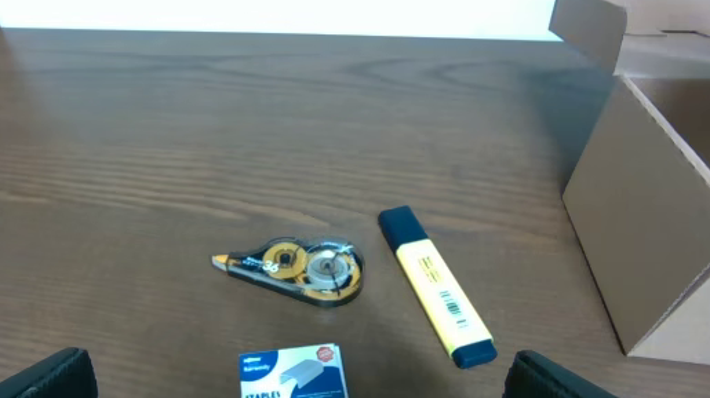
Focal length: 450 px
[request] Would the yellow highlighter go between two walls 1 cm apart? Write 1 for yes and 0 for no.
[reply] 0
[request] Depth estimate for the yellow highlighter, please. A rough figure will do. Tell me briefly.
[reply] 24 cm from the camera.
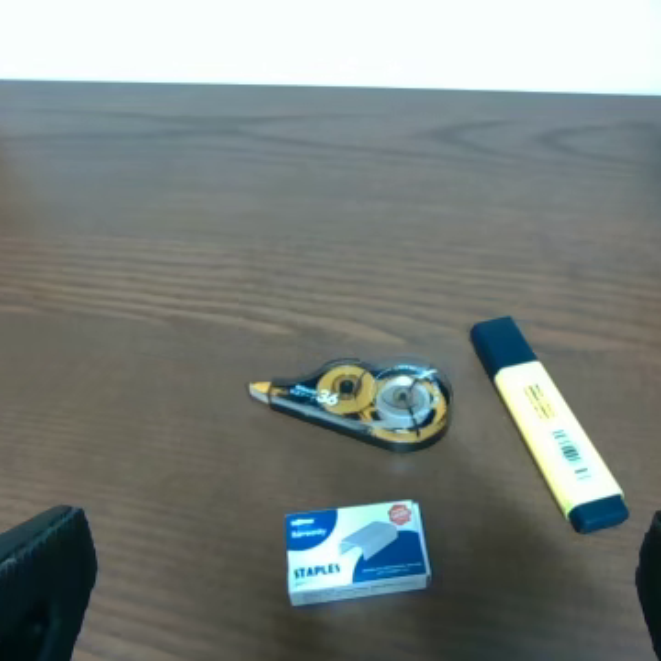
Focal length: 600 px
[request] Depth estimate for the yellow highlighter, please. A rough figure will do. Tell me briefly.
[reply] 24 cm from the camera.
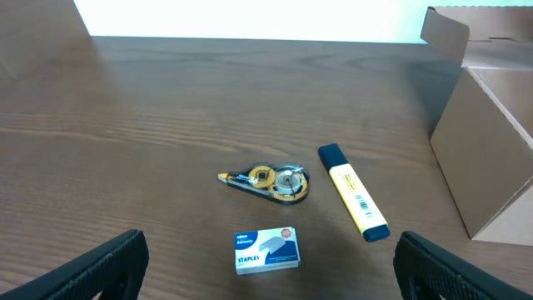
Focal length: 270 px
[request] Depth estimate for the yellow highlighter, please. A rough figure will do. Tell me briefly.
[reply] 24 cm from the camera.
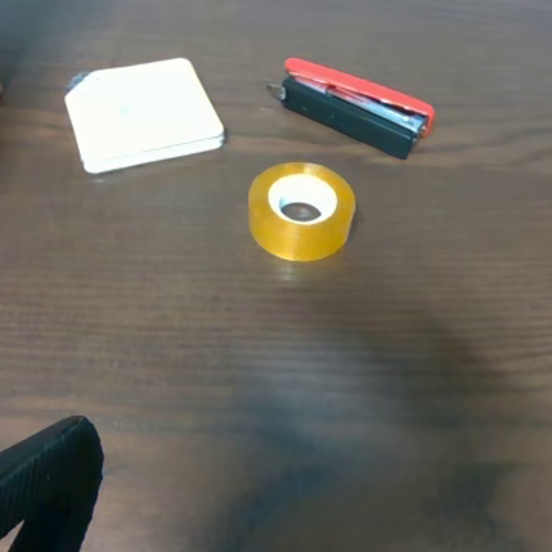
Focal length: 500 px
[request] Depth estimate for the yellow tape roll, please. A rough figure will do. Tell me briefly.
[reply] 27 cm from the camera.
